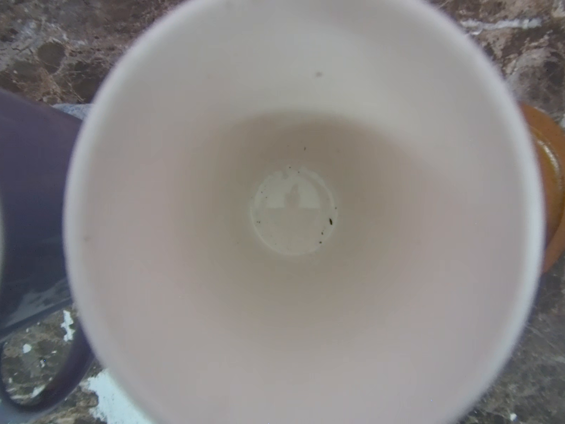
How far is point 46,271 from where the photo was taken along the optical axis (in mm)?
76

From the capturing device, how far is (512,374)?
15.7 centimetres

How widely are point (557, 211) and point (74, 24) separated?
306 mm

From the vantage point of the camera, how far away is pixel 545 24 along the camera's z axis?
0.443 feet

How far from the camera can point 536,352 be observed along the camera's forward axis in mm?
155

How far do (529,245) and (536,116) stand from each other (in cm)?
14.7

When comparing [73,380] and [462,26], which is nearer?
[73,380]

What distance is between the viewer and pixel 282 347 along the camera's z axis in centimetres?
6.7

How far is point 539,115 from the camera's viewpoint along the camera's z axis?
0.424 feet

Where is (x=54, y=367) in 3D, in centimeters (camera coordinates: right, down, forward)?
(-15.8, 10.1, 16.9)

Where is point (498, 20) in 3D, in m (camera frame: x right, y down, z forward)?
(0.127, -0.105, 0.136)

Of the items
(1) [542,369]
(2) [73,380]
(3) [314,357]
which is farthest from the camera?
(1) [542,369]

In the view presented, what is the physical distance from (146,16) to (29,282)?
0.485 ft

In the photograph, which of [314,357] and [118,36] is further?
[118,36]

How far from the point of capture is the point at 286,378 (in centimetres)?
5.7

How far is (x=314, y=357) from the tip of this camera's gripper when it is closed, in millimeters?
34

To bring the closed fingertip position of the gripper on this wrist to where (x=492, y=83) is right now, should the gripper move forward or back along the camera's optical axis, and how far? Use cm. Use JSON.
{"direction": "back", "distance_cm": 5.7}

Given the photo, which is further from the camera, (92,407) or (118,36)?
(92,407)

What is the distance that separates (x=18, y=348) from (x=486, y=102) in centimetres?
27.4

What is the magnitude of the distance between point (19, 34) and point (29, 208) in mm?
155

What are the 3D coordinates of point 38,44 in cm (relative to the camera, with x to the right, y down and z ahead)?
(-14.8, -9.5, 14.8)

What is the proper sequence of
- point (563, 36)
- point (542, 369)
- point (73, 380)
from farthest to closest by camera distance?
point (542, 369), point (563, 36), point (73, 380)

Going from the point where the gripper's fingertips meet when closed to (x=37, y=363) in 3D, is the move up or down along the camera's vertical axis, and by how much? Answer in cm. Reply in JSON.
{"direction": "down", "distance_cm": 4.8}

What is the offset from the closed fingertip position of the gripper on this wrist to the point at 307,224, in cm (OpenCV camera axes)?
(1.3, -4.4, 4.8)

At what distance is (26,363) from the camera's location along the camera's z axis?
17.0 cm

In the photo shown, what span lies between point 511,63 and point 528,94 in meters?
0.02

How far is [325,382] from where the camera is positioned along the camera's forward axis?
0.06 m
